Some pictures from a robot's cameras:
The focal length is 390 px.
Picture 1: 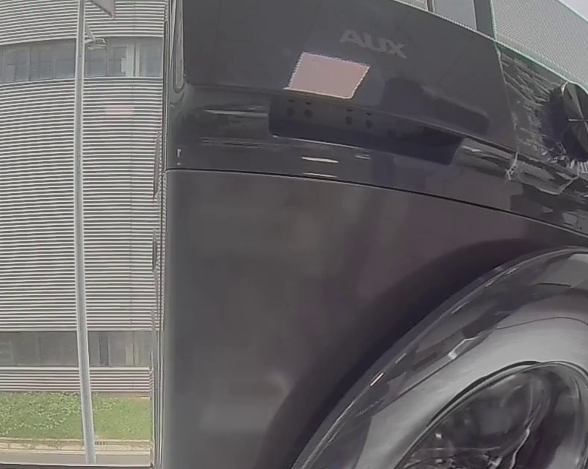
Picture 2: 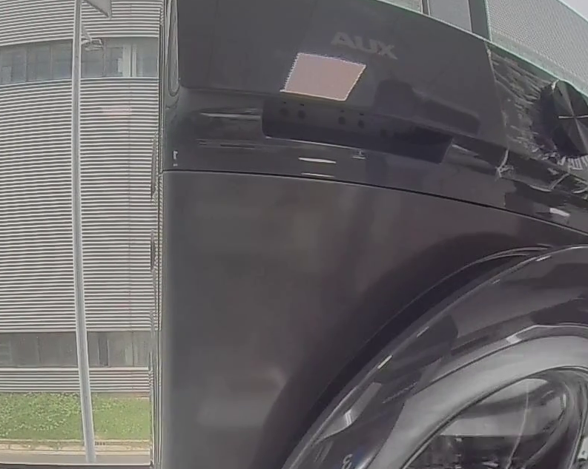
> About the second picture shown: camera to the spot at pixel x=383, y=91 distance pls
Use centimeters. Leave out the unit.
23.0
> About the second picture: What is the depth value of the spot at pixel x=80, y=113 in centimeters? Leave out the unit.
75.3
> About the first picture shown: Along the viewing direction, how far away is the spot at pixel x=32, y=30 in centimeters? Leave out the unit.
70.6
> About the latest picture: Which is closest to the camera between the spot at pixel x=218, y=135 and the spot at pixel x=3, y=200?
spot at pixel x=218, y=135
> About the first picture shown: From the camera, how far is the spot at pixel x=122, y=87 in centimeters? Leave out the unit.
78.0
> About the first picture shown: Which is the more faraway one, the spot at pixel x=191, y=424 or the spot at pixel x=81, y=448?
spot at pixel x=81, y=448
